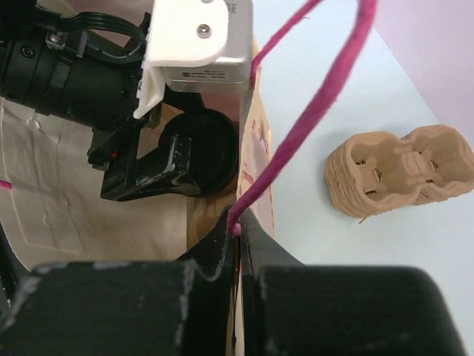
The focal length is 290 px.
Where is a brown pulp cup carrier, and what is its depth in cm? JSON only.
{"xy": [379, 172], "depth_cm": 42.1}
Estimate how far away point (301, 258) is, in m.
0.411
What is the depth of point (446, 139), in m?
0.434
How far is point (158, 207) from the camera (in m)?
0.372
